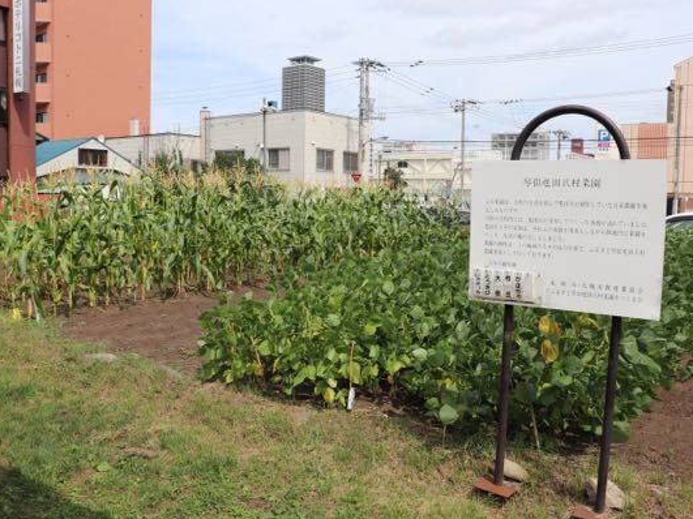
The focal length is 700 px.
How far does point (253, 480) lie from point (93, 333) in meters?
4.34

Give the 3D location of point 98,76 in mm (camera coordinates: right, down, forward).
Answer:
(-15843, -11714, 44502)

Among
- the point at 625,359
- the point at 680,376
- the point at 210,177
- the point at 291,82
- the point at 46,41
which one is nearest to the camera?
the point at 625,359

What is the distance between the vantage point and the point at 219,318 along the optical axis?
5668 millimetres

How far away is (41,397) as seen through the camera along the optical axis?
18.4 ft

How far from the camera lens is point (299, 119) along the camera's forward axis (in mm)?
44487

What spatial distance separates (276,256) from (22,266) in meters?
4.09

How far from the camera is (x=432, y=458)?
4.32 meters

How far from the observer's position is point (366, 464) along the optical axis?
430cm

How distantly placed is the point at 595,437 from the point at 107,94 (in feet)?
152

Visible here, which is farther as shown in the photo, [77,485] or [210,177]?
[210,177]

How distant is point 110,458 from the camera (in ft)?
14.8

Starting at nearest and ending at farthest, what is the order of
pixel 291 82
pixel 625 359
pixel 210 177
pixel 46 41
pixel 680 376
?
pixel 625 359, pixel 680 376, pixel 210 177, pixel 46 41, pixel 291 82

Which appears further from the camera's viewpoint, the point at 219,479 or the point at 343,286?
the point at 343,286

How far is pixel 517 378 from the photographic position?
4435mm

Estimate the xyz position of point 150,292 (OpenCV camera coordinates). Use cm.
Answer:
(-286, 49, 1016)

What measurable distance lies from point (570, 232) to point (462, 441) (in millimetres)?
1678

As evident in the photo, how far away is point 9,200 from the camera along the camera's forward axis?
375 inches

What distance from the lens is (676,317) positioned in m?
4.98

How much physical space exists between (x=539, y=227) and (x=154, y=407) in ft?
10.6

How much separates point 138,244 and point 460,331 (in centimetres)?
600

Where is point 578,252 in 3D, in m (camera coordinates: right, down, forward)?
(1.19, -0.04, 3.61)

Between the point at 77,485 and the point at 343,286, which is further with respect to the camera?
the point at 343,286
